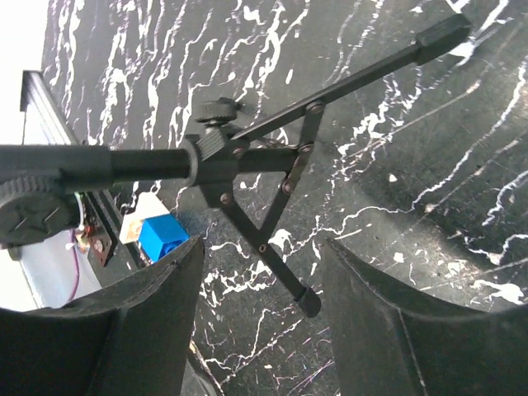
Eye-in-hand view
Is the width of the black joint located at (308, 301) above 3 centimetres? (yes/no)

no

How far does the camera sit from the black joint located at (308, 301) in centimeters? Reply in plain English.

In this image, the depth of the black joint located at (308, 301) is roughly 22.4 centimetres.

